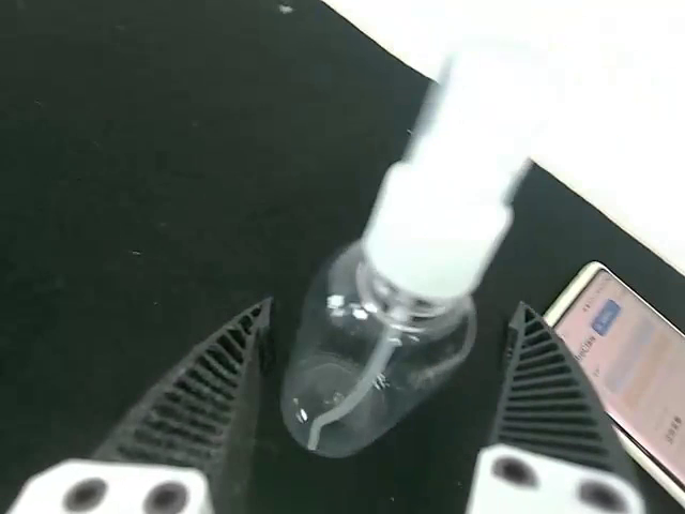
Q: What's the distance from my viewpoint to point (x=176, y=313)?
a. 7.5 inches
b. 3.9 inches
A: a
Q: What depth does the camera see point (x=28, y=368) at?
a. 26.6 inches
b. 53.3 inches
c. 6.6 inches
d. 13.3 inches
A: c
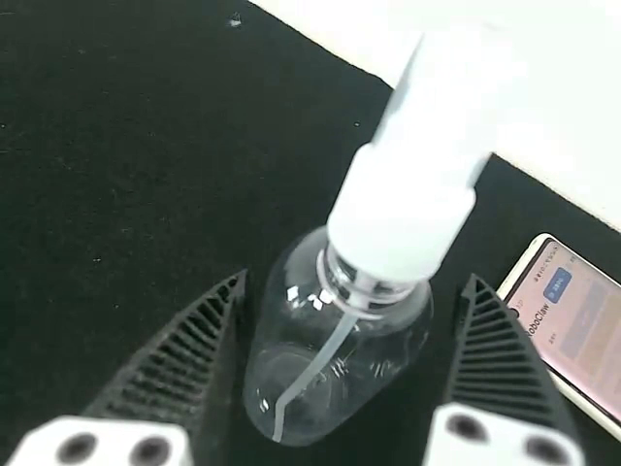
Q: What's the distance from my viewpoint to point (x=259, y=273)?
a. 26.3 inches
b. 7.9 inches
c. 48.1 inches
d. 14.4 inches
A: b
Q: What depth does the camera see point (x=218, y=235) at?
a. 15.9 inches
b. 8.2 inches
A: b
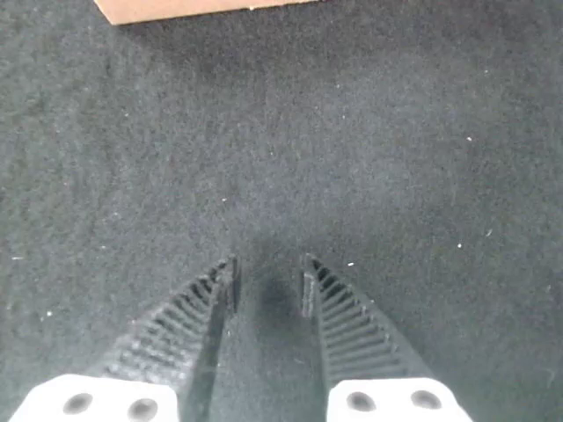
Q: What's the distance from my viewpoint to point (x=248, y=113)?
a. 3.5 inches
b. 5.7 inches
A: b
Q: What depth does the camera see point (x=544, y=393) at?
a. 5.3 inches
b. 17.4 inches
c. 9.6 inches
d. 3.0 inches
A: a
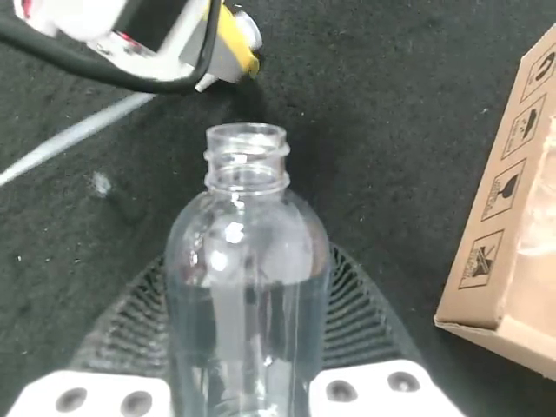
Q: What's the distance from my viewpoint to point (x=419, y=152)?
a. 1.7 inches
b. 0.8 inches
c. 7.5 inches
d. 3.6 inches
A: c
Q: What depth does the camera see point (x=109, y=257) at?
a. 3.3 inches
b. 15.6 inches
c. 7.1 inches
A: c
